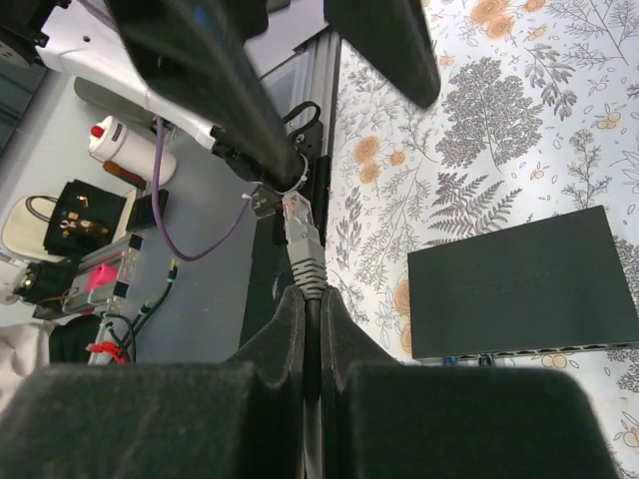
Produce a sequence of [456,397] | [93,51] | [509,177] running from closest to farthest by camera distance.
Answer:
[456,397] < [509,177] < [93,51]

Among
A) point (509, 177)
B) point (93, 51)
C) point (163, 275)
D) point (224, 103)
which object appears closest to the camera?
point (224, 103)

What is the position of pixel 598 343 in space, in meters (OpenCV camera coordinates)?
(0.183, 0.066, 0.255)

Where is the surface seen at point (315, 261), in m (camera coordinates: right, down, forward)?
(-0.002, 0.007, 0.143)

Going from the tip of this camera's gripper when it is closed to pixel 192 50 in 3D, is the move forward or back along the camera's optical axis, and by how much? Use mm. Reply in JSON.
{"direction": "back", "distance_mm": 21}

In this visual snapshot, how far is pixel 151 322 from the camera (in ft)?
2.252

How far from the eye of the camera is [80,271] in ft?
3.267

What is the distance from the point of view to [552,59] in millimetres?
386

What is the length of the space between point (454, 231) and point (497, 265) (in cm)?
7.3

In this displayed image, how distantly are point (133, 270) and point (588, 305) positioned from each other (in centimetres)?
79.9

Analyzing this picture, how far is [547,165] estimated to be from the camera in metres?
0.347

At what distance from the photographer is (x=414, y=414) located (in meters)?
0.032

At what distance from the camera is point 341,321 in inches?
4.10

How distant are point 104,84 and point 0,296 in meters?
0.855

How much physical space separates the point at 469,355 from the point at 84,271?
0.972 metres

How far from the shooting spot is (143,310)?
2.305 ft

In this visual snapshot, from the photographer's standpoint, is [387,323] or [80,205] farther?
[80,205]

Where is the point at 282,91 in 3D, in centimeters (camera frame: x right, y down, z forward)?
(-6.9, -27.9, 71.5)

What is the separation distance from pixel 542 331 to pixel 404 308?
0.129 meters

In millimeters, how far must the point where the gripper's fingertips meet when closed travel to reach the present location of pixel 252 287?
405

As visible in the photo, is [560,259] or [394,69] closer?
[394,69]

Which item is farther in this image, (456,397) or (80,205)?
(80,205)

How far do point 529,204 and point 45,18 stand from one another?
19.45 inches

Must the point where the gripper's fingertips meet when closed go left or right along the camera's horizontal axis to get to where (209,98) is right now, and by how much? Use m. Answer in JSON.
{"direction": "left", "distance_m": 0.039}

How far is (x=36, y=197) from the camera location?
1.603 m

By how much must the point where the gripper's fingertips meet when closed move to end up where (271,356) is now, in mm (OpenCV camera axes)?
(-9, 4, -68)

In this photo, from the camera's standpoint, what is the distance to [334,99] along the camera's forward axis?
59.9 centimetres
